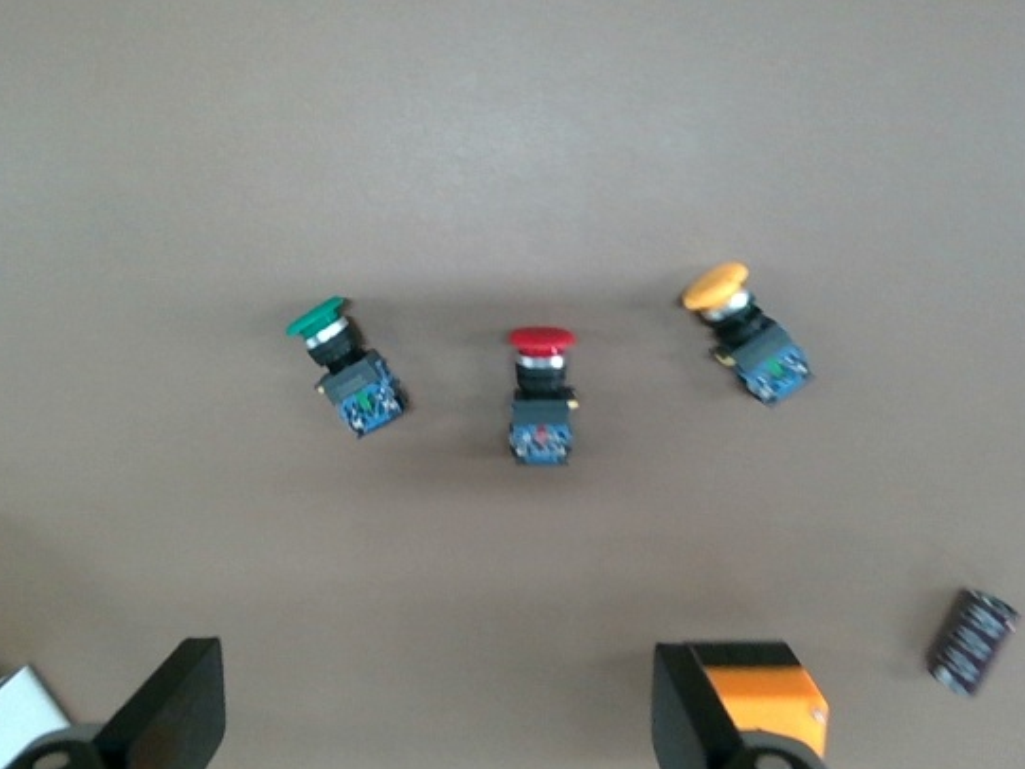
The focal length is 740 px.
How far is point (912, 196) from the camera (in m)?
0.419
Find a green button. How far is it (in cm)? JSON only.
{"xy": [345, 364], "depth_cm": 43.0}
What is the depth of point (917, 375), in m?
0.444
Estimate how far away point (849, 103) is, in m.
0.408
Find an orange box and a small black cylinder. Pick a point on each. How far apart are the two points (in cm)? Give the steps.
Orange box: pixel (764, 686), depth ~ 44.8 cm
Small black cylinder: pixel (974, 639), depth ~ 46.2 cm
Difference across the image ~ 14.2 cm
Depth difference = 46.2 - 44.8 = 1.4 cm
Distance = sqrt(difference across the image**2 + depth difference**2) = sqrt(14.2**2 + 1.4**2) = 14.3 cm
